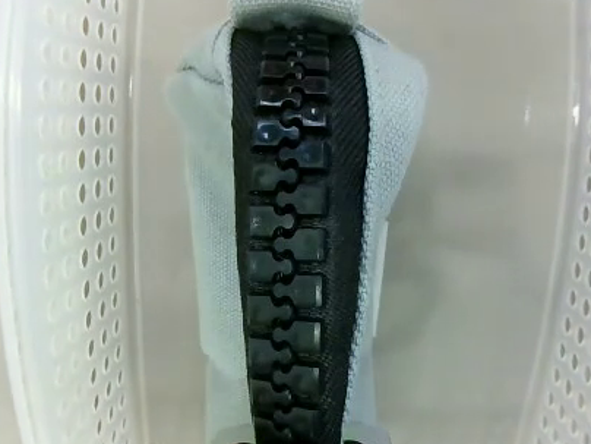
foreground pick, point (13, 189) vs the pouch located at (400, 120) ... The pouch located at (400, 120).
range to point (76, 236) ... 7.1 in.
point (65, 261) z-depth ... 6.8 in.
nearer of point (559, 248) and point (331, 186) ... Point (331, 186).
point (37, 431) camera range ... 6.2 in.
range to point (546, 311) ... 8.3 in.
